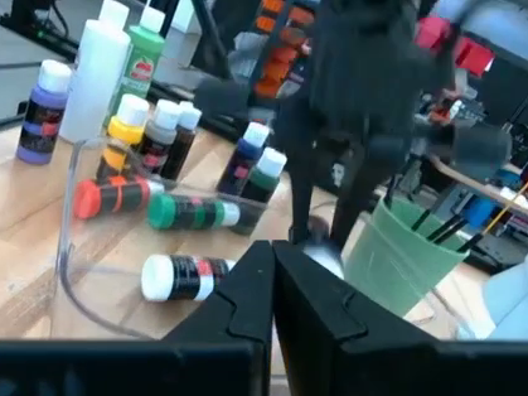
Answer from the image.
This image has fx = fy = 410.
Would shifting the white cap at (56,72) a little to the left in the picture bring it closer to the green paint bottle at (145,38) there? -> no
Were the white cap at (56,72) and the green paint bottle at (145,38) swapped, would the camera then see the green paint bottle at (145,38) to the right or left of the white cap at (56,72)? -> left
